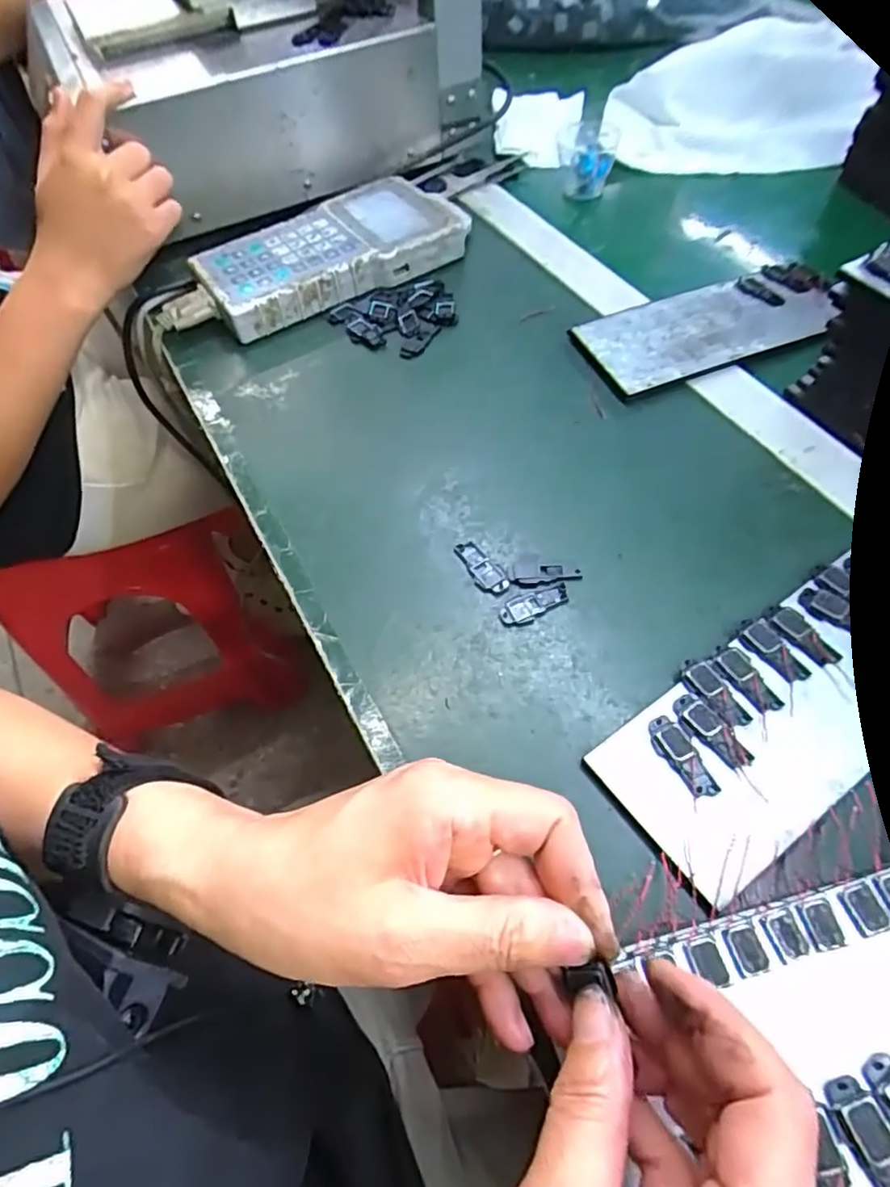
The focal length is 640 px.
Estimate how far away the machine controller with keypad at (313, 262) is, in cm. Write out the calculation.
Edge pixels: (215, 305), (456, 205)
True size ≈ 21.3 cm
Apparent size = √((456 - 215)² + (305 - 205)²) = 261 px
Depth = focal length · true size / apparent size = 640 · 21.3 / 261 = 52.2 cm
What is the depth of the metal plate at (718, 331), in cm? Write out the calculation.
Edge pixels: (592, 363), (828, 290)
True size ≈ 18.0 cm
Apparent size = √((828 - 592)² + (363 - 290)²) = 247 px
Depth = focal length · true size / apparent size = 640 · 18.0 / 247 = 46.6 cm
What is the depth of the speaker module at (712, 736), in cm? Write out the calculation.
Edge pixels: (678, 699), (750, 764)
True size ≈ 4.5 cm
Apparent size = √((750 - 678)² + (764 - 699)²) = 97 px
Depth = focal length · true size / apparent size = 640 · 4.5 / 97 = 29.7 cm
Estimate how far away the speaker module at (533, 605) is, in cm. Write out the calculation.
Edge pixels: (501, 623), (565, 584)
True size ≈ 4.0 cm
Apparent size = √((565 - 501)² + (623 - 584)²) = 75 px
Depth = focal length · true size / apparent size = 640 · 4.0 / 75 = 34.1 cm
